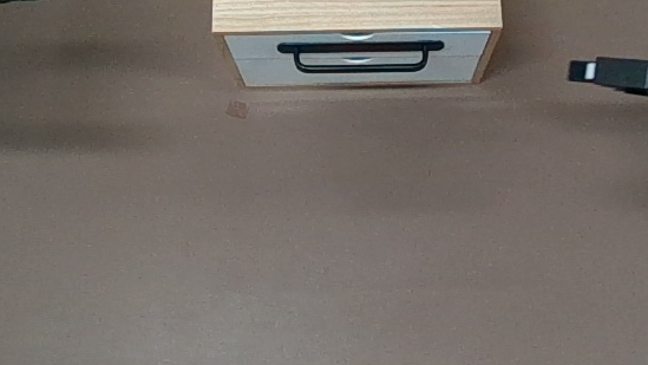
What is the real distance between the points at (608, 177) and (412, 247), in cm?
29.3
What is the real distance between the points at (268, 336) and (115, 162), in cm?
32.4
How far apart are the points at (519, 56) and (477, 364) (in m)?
0.438
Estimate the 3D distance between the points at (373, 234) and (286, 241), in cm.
12.0
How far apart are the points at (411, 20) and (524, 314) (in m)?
0.423
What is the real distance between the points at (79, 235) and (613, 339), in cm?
72.6
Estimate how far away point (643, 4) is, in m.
1.161
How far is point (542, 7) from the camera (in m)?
1.163
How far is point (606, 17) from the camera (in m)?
1.159
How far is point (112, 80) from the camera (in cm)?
112.7
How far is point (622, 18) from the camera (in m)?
1.155
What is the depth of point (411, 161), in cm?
108.6
